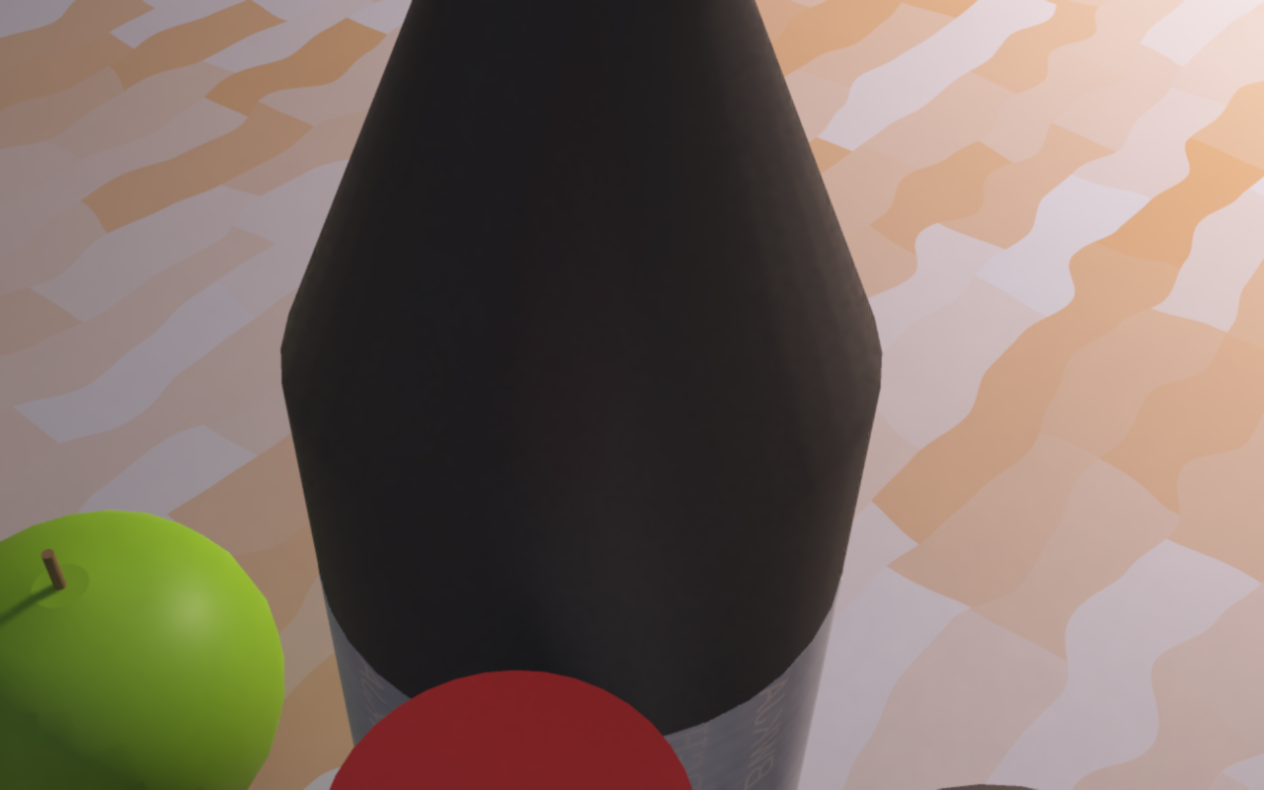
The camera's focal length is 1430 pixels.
The distance from the camera to the surface at (582, 171) comes out to 0.139 meters.
In camera coordinates, the surface at (341, 501) has a depth of 0.165 meters.
In this image, the depth of the surface at (210, 349) is roughly 0.450 meters.
The distance between the lens and the surface at (384, 191) is 0.150 meters.
Relative to the camera, the surface at (801, 96) sits at a depth of 0.563 meters.
The depth of the surface at (889, 780) minus the depth of the surface at (723, 776) comes out to 0.151 meters.
Measured point to point, the surface at (801, 96) and the surface at (210, 349) are 0.252 meters apart.
